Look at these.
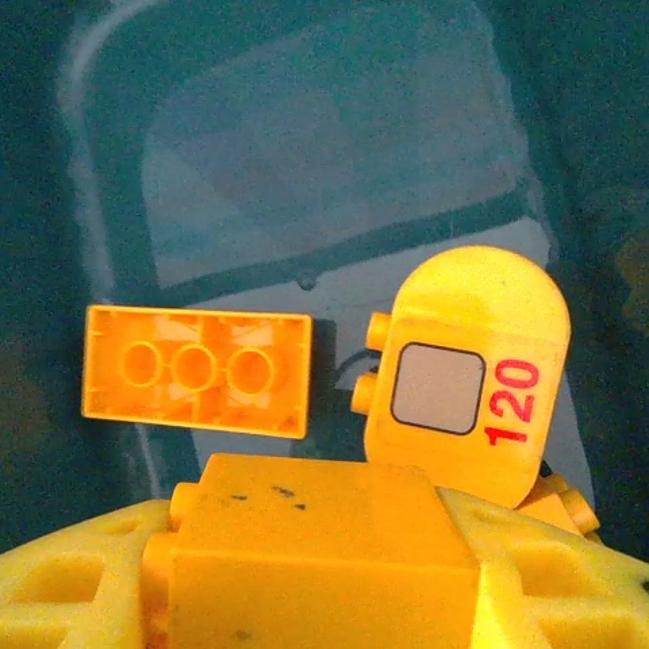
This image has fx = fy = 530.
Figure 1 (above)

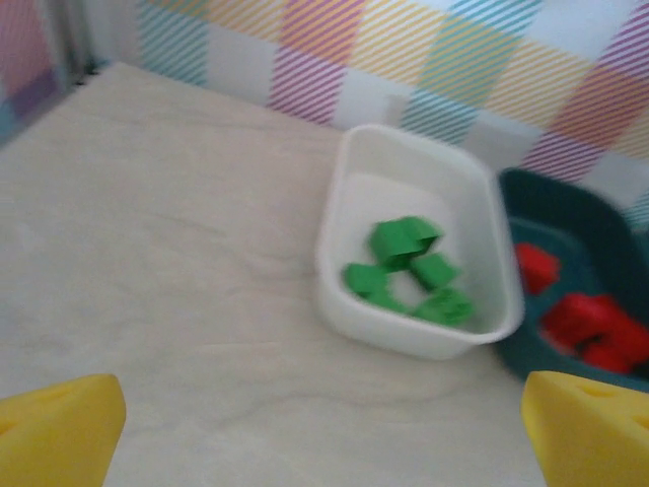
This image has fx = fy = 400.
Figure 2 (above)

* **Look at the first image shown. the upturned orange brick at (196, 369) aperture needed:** 3.1 cm
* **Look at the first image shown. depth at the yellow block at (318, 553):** 6.5 cm
